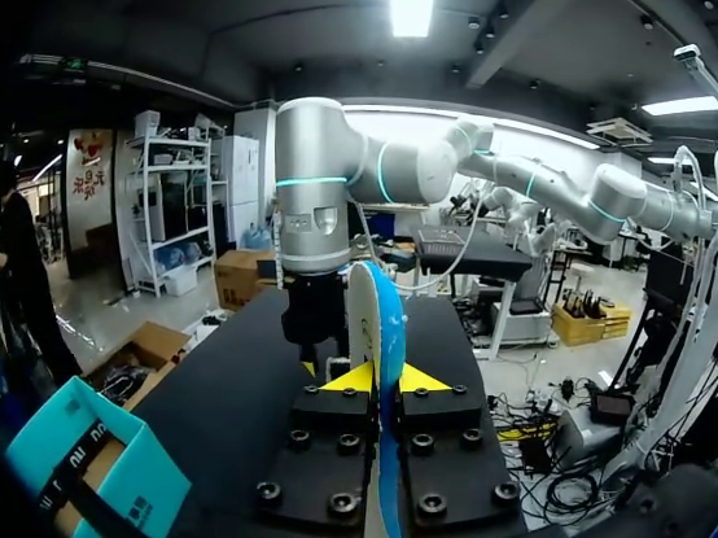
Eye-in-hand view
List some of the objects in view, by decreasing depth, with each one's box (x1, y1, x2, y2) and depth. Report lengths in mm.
white refrigerator: [213, 136, 261, 248], 3602 mm
white plastic bin: [165, 267, 197, 297], 2396 mm
yellow crate: [601, 305, 632, 323], 1910 mm
yellow crate: [552, 305, 605, 346], 1851 mm
brown cardboard box: [214, 250, 275, 311], 1777 mm

